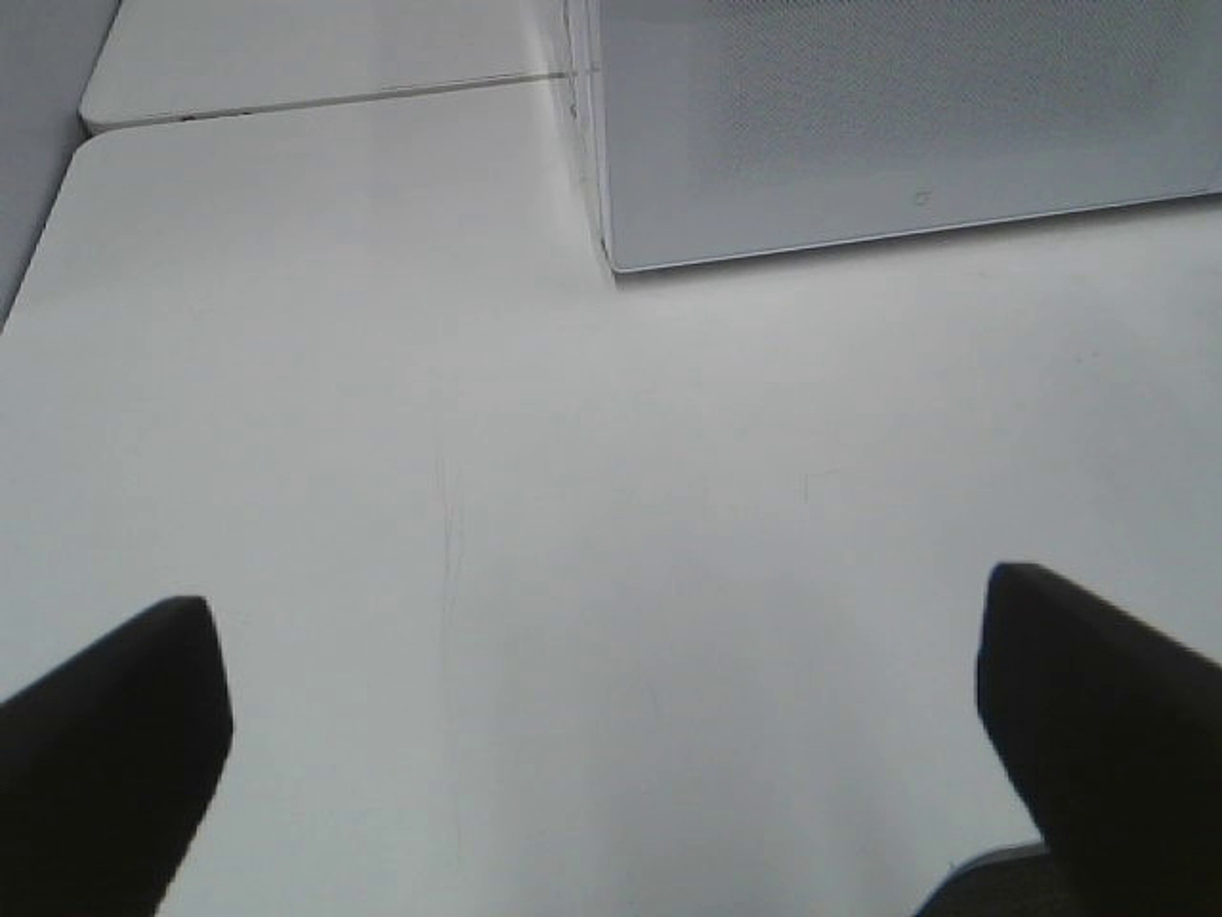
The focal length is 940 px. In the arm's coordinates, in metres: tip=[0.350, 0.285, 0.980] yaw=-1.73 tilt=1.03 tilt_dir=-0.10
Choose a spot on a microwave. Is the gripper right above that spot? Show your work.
Microwave: at (749, 125)
Going straight down, the gripper lands: below the image
Gap right in the image ≈ 0.058 m
Gap up in the image ≈ 0.344 m
Image right, in the arm's axes = (cos(yaw), sin(yaw)) = (cos(-1.73), sin(-1.73)) = (-0.159, -0.987)
Image up, in the arm's axes = (-sin(yaw), cos(yaw)) = (0.987, -0.159)
Move = gap right × image right + gap up × image up = 0.058 × (-0.159, -0.987) + 0.344 × (0.987, -0.159) = (0.330, -0.112) m
New position = tip + move = (0.350, 0.285) + (0.330, -0.112) = (0.680, 0.173) m
Distance to move = √(0.330² + (-0.112)²) = 0.348 m
Lined up (within 0.02 m)? 0.348 ≥ 0.02, so no
